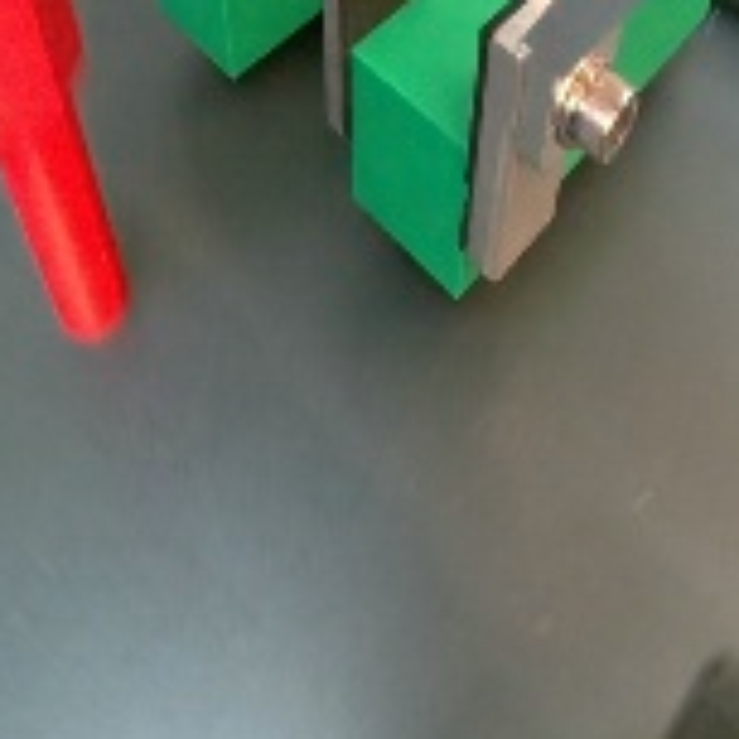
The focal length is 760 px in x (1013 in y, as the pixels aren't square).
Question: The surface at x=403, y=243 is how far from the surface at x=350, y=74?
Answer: Approx. 29 mm.

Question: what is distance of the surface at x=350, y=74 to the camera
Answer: Approx. 153 mm.

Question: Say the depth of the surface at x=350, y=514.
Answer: Approx. 143 mm.

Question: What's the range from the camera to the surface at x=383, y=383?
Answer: Approx. 155 mm.

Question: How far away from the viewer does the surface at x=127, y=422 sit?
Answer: Approx. 150 mm.

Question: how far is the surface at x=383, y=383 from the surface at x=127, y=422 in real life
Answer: Approx. 51 mm.

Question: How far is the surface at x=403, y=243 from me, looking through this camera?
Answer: Approx. 162 mm.

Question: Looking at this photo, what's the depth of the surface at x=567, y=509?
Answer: Approx. 144 mm.

